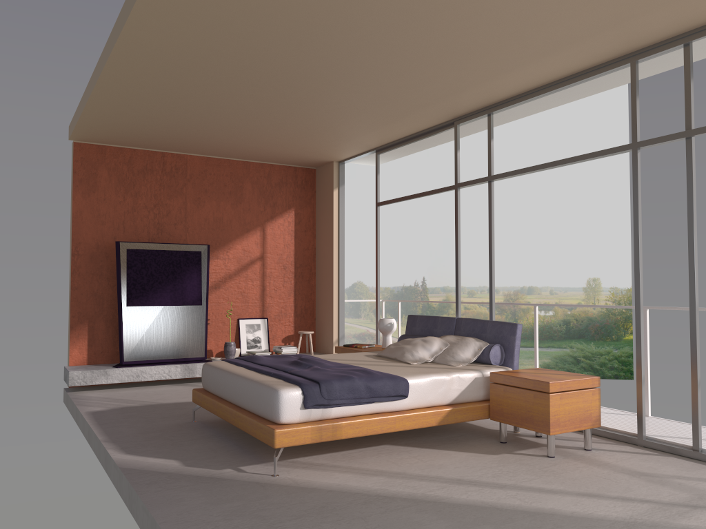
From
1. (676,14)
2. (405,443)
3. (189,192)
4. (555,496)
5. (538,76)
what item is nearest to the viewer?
(555,496)

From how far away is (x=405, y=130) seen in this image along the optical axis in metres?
7.37

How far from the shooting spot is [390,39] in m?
4.69

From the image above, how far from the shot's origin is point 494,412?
4.93 meters

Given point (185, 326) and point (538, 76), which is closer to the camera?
point (538, 76)

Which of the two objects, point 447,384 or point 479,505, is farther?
point 447,384

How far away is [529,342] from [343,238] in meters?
17.7

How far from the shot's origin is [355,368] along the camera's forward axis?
5.01m

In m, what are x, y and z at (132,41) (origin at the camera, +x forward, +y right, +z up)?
(4.73, -1.71, 1.73)

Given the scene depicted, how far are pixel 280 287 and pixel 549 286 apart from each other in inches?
711

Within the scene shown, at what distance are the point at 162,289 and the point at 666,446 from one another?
5968 mm

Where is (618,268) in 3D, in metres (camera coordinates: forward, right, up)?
(24.45, 10.63, -0.18)

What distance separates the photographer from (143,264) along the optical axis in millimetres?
7858

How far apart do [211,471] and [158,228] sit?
16.1 feet

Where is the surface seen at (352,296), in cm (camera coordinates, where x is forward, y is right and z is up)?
(2614, -1, -137)

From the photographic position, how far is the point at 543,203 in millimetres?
25021

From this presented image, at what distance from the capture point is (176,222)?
27.9 ft

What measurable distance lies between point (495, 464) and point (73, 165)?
6.39 meters

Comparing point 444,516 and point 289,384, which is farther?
point 289,384

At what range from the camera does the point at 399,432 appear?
17.3 ft

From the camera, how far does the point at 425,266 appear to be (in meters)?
25.7

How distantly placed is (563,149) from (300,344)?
19140 mm

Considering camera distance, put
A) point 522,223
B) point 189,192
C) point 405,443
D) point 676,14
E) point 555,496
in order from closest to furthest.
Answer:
point 555,496 → point 676,14 → point 405,443 → point 189,192 → point 522,223
